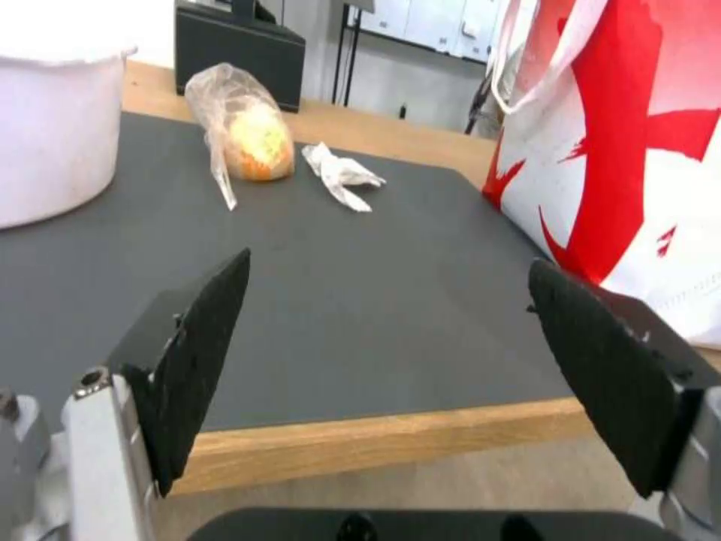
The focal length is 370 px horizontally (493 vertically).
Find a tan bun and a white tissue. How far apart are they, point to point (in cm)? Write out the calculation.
Tan bun: at (259, 143), depth ≈ 36.4 cm
White tissue: at (339, 173), depth ≈ 40.0 cm
Offset in the image plane ≈ 7.9 cm
Depth offset = 40.0 − 36.4 = 3.6 cm
Distance = √(offset in the image plane² + depth offset²) = √(7.9² + 3.6²) = 8.7 cm
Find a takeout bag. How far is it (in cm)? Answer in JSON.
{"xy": [607, 162], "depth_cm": 32.3}
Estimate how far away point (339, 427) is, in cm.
19.1
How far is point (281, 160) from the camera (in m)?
0.38
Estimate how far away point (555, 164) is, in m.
0.38
